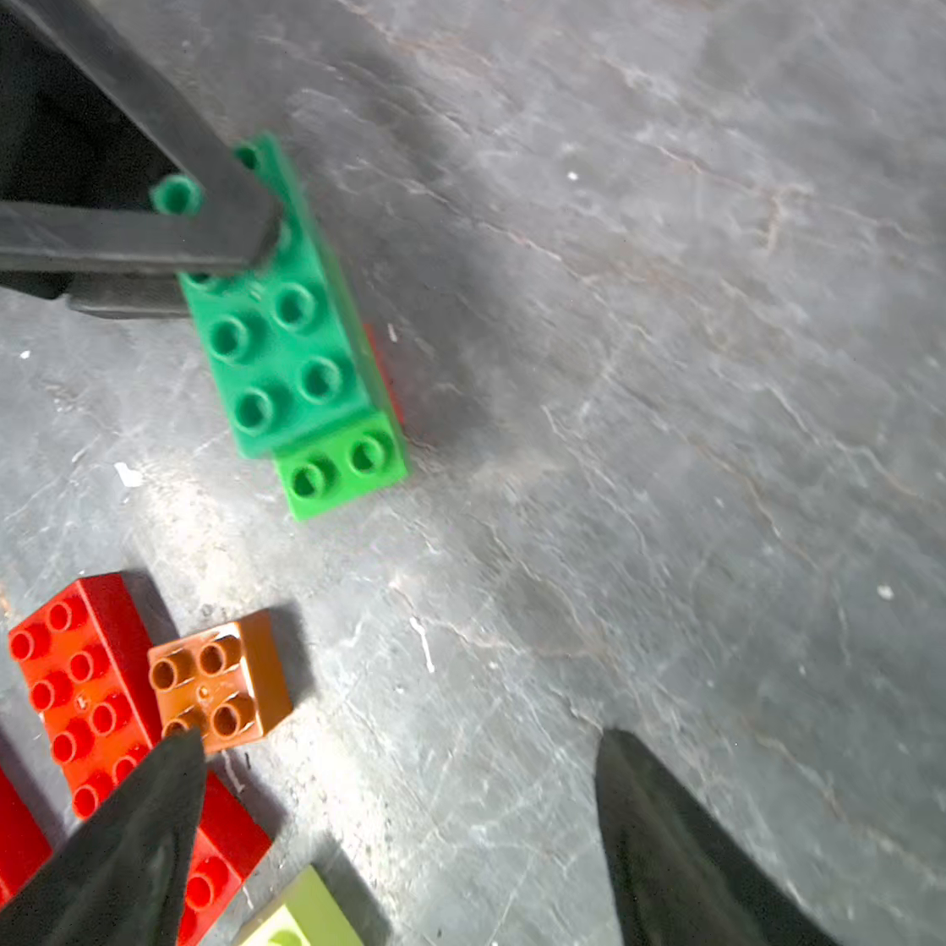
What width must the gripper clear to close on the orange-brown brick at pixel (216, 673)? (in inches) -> 1.4 inches or so.
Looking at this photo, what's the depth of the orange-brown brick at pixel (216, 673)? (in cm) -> It's 16.1 centimeters away.
